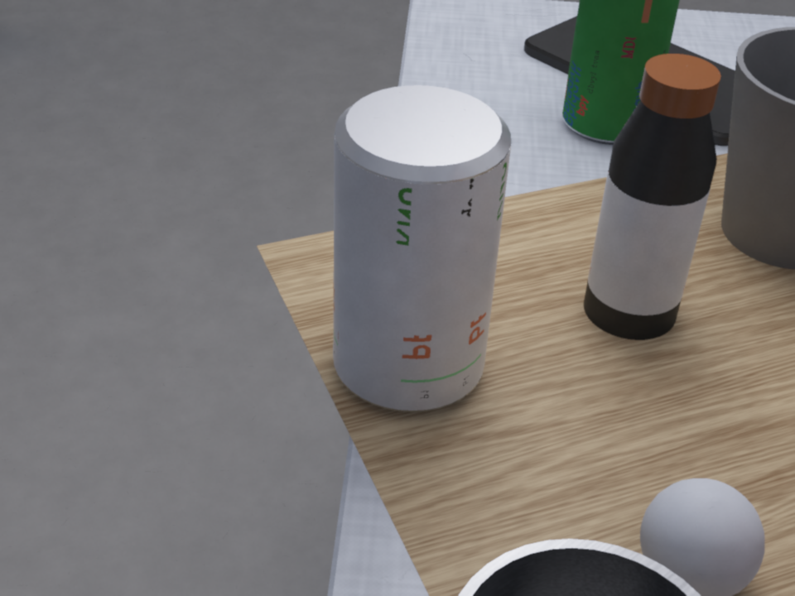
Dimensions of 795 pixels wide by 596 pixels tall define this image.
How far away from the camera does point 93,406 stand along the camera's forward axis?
4.656 ft

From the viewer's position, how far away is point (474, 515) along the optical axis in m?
0.432

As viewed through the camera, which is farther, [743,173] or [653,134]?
[743,173]

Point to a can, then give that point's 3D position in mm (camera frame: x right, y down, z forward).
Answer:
(416, 243), at (7, -20, 413)

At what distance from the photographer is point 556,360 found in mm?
502

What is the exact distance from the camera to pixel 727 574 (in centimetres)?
38.1

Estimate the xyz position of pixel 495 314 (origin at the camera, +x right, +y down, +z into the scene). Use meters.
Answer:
(0.046, 0.008, 0.525)

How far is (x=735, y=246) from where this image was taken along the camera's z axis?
0.573 m

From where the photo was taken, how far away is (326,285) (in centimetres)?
53.7

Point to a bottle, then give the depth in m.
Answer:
[654, 200], 0.467 m

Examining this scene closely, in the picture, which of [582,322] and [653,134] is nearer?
[653,134]

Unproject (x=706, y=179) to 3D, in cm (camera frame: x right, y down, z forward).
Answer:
(12.8, -4.9, 46.7)

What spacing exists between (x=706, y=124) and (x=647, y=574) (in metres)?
0.219

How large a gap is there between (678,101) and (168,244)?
4.331 feet

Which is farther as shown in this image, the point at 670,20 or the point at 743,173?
the point at 670,20

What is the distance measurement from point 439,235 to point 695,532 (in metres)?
0.136

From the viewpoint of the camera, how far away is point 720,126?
652 millimetres

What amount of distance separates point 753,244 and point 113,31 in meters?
1.871

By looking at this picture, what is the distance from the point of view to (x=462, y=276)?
42.8cm
